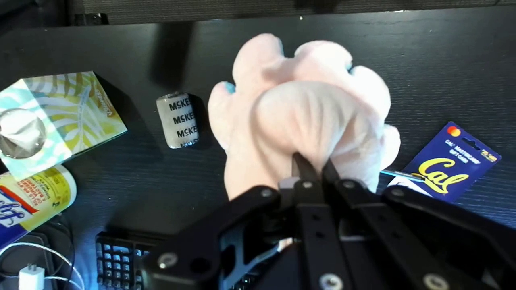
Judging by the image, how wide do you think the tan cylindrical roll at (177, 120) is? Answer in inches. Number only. 2.0
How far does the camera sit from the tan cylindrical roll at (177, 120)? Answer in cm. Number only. 44.8
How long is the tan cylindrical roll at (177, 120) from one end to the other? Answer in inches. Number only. 3.3
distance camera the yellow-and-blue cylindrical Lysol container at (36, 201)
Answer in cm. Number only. 49.0
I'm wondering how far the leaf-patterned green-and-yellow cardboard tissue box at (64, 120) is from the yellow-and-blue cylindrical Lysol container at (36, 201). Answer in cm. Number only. 18.4
